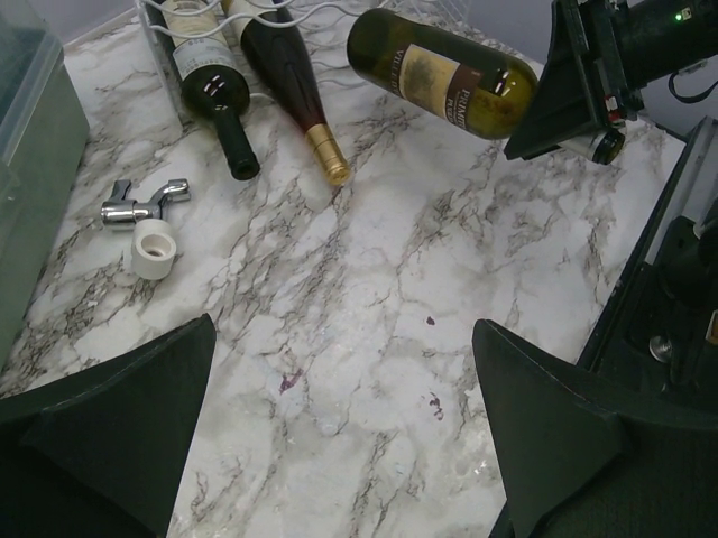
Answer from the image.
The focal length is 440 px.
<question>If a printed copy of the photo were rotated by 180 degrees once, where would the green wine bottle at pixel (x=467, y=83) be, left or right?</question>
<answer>Left</answer>
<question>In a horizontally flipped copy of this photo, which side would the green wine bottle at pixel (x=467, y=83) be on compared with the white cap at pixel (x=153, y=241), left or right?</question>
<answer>Left</answer>
